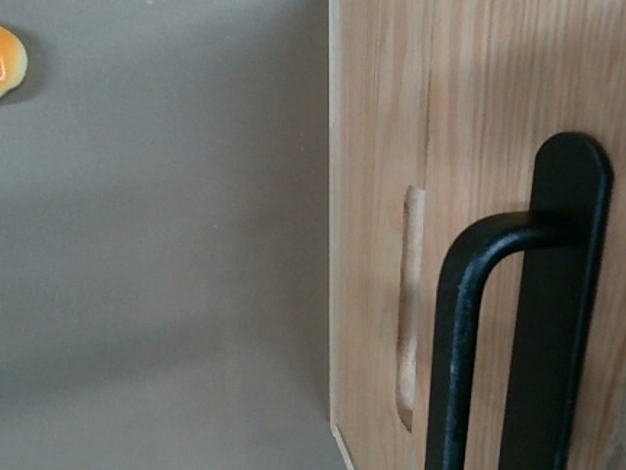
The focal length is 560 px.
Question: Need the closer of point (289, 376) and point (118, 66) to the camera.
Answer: point (118, 66)

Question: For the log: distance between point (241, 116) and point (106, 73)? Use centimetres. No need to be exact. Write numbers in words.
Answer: eight centimetres

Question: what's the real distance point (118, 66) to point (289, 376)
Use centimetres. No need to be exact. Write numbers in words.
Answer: twenty-four centimetres

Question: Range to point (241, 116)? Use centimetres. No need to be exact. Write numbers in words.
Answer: thirty-seven centimetres

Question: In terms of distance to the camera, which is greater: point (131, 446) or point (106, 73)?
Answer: point (131, 446)

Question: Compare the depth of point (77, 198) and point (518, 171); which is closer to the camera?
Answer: point (518, 171)

